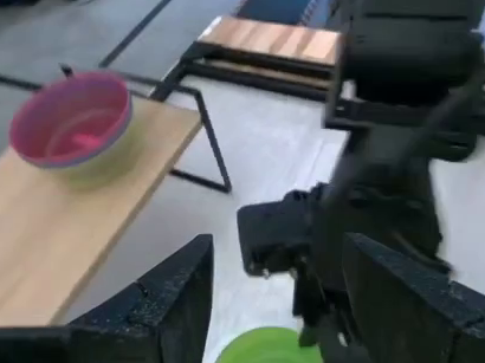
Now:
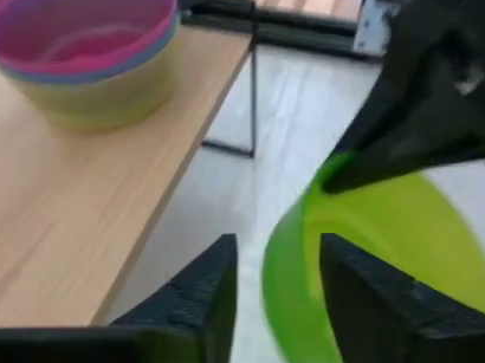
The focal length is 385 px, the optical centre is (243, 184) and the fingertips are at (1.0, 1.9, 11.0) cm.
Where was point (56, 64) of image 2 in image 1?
[54, 156]
